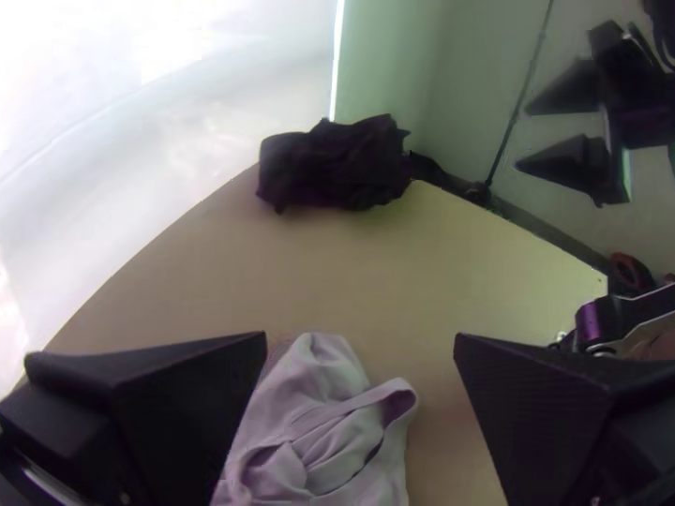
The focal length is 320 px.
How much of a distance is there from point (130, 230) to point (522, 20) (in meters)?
1.795

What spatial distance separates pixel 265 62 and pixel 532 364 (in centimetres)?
79.7

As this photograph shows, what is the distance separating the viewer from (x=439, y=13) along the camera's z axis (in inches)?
49.58

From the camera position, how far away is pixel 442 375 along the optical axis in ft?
1.212

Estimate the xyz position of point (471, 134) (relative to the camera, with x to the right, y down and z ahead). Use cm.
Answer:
(78.0, -70.9, 170.8)

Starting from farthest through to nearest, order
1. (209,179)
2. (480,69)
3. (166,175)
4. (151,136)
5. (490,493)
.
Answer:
(480,69)
(209,179)
(166,175)
(151,136)
(490,493)

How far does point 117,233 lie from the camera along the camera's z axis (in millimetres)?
529

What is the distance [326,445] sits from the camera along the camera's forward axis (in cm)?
26.6

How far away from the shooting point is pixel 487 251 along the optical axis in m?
0.514

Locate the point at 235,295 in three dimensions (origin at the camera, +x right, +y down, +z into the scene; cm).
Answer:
(-14.3, 5.9, 43.7)

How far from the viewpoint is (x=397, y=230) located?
535 mm

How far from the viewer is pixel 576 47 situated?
97.9 centimetres

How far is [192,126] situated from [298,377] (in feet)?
1.775

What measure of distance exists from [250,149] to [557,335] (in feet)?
2.542

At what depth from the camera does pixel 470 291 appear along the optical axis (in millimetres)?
457

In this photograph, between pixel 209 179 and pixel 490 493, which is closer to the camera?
pixel 490 493

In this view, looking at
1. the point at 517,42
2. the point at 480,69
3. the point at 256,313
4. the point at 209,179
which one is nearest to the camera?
the point at 256,313

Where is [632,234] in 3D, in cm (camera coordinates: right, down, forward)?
(172.5, -12.1, 130.9)

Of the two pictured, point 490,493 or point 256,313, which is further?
point 256,313

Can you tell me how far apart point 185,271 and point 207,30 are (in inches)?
18.22

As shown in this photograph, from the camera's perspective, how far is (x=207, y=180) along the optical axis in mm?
695

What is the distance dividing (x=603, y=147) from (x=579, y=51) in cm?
153.5

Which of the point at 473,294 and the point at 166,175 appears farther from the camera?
the point at 166,175
